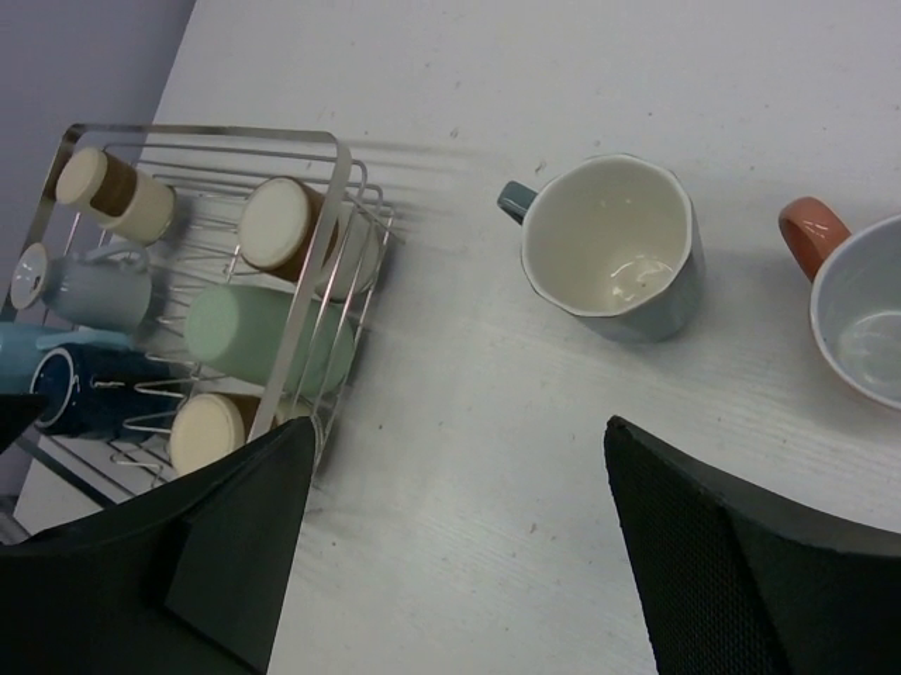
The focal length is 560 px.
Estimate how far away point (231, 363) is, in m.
0.357
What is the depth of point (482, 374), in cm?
40.1
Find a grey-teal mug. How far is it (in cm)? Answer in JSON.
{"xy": [611, 239], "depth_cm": 32.9}
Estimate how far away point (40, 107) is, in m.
0.631
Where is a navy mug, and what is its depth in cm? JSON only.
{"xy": [86, 380], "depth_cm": 46.1}
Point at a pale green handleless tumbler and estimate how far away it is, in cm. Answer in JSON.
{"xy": [235, 322], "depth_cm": 34.5}
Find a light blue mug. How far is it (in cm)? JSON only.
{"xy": [92, 288], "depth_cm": 53.4}
